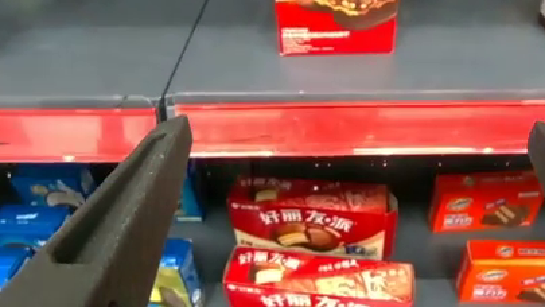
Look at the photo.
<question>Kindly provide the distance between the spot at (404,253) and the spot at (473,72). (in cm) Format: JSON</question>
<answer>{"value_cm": 42.0}</answer>
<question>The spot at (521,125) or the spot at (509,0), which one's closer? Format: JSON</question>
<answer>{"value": "spot at (521,125)"}</answer>
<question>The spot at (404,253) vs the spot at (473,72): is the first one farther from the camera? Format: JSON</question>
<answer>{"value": true}</answer>
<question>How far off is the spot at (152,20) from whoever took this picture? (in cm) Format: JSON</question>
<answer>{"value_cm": 44.6}</answer>
